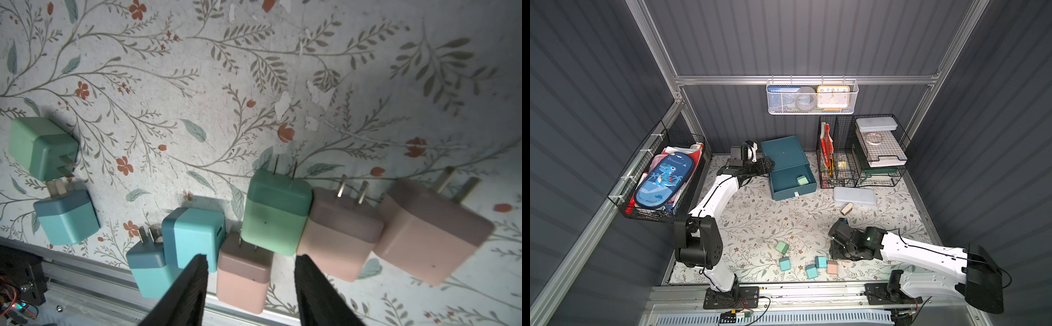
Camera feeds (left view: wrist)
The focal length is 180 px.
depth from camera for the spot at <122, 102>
16.1cm

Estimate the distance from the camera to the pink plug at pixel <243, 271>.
13.5cm

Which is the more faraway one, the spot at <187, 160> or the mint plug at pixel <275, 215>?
the spot at <187, 160>

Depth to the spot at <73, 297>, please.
23.8cm

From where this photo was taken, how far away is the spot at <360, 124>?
12.1cm

